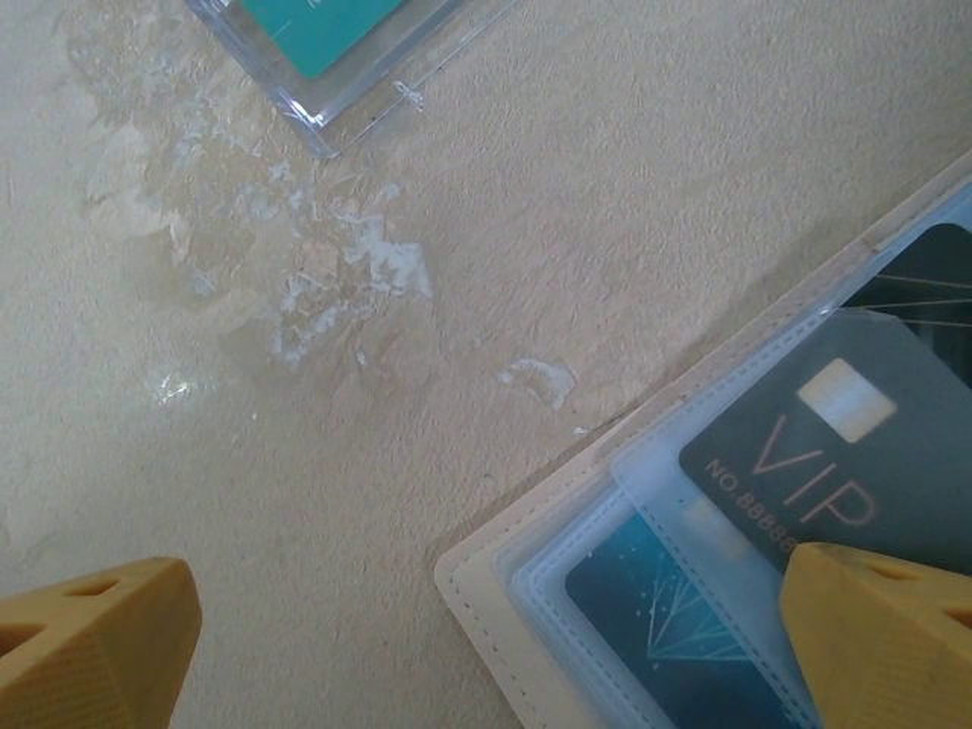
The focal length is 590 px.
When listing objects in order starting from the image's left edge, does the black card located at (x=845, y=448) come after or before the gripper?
after
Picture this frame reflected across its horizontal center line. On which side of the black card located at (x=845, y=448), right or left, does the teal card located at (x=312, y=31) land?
left
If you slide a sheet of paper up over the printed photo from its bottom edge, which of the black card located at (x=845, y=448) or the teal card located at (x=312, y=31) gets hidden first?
the black card
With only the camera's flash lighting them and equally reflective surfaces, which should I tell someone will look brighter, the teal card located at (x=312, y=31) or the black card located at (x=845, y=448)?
the black card
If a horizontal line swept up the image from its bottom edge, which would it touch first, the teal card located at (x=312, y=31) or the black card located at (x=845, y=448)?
the black card
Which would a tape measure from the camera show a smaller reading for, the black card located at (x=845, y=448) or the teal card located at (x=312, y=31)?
the black card
